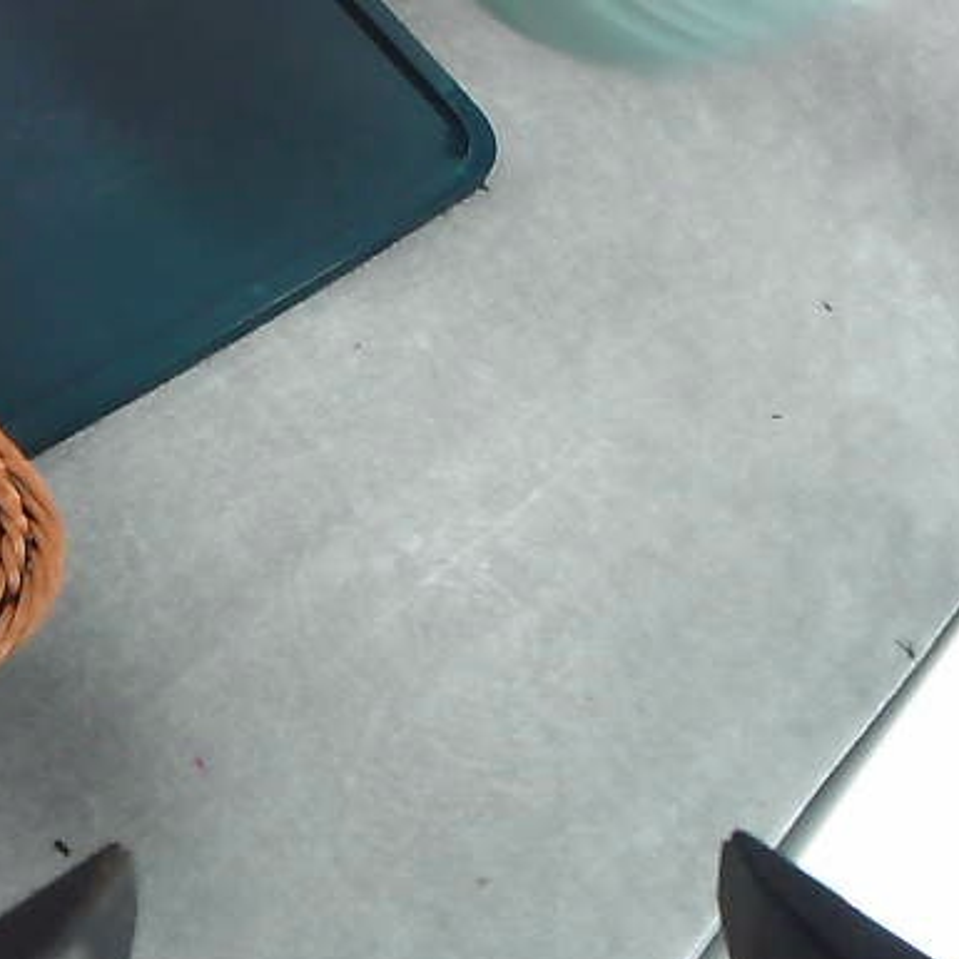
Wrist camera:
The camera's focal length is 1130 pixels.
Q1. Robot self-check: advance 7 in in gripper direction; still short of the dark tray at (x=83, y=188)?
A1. yes

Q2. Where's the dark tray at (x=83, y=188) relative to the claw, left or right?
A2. left

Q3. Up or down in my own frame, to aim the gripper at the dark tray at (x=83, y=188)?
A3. up

